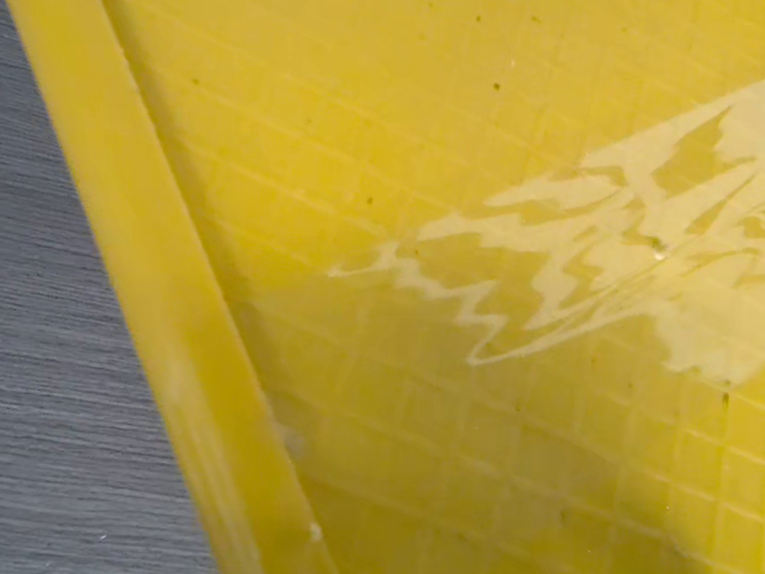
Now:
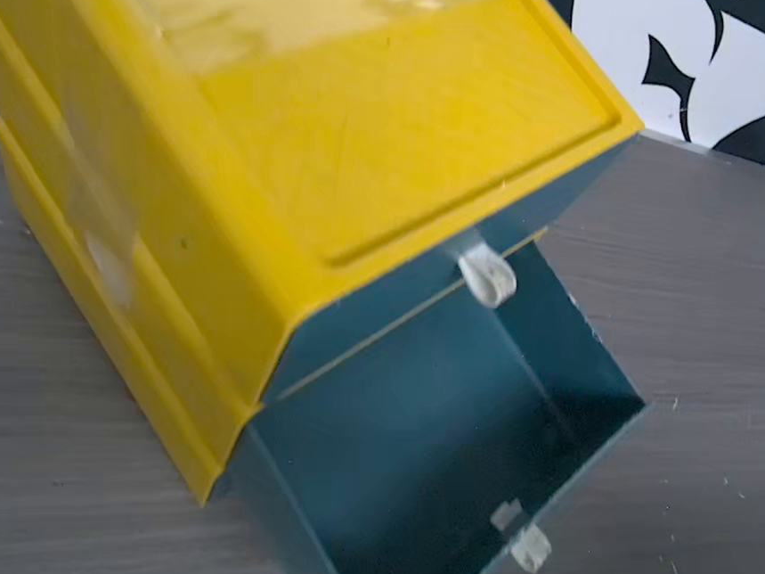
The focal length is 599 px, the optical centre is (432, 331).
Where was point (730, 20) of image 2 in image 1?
out of view
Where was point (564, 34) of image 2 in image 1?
out of view
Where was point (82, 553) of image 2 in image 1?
out of view
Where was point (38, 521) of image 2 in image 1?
out of view
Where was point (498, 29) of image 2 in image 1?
out of view
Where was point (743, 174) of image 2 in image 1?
out of view
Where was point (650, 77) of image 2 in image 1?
out of view
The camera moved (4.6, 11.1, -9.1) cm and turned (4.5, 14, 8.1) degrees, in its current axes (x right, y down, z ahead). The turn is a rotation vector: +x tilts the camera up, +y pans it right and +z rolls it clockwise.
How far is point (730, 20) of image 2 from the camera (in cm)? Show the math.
Same point in image 1: out of view, so can't triangulate
Depth ≈ 62.5 cm
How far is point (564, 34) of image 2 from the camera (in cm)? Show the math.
Same point in image 1: out of view, so can't triangulate
Depth ≈ 25.7 cm
